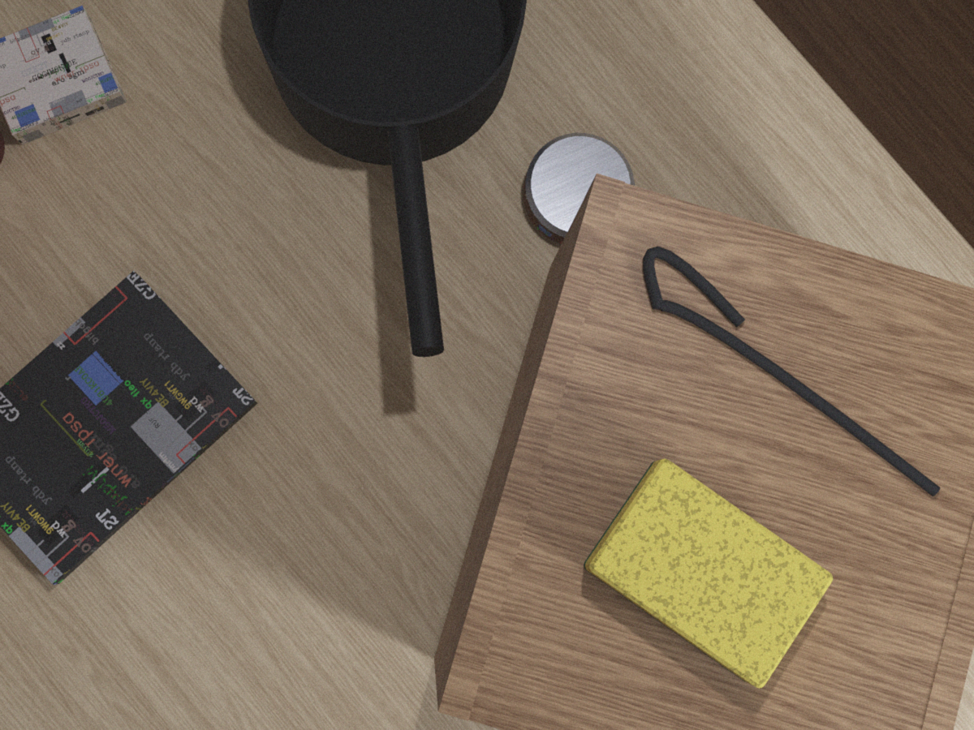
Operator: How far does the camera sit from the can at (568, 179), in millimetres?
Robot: The distance from the camera to the can at (568, 179) comes out to 1028 millimeters.
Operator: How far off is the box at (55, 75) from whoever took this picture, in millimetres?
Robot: The estimated depth of the box at (55, 75) from the camera is 1026 millimeters.
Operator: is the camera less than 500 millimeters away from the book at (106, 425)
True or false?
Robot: False.
